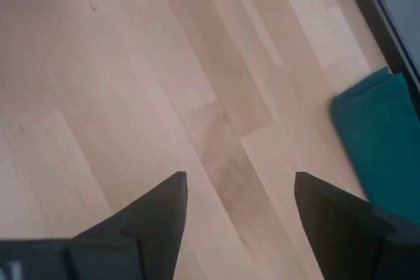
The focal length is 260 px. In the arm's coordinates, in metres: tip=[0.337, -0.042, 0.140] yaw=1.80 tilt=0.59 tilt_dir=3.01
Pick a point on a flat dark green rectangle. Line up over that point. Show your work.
Flat dark green rectangle: at (393, 153)
Going straight down, the gripper lands at: (194, 192)
Offset right in the picture ≈ 0.245 m
Offset up in the picture ≈ 0.049 m
Picture right, in the arm's axes = (cos(yaw), sin(yaw)) = (cos(1.80), sin(1.80)) = (-0.227, 0.974)
Picture up, in the arm's axes = (-sin(yaw), cos(yaw)) = (-0.974, -0.227)
Move = offset right × picture right + offset up × picture up = 0.245 × (-0.227, 0.974) + 0.049 × (-0.974, -0.227) = (-0.103, 0.228) m
Target = tip + move = (0.337, -0.042) + (-0.103, 0.228) = (0.234, 0.186) m
Length of the move = √((-0.103)² + 0.228²) = 0.250 m
Already lined up (within 0.02 m)? 0.250 ≥ 0.02, so no
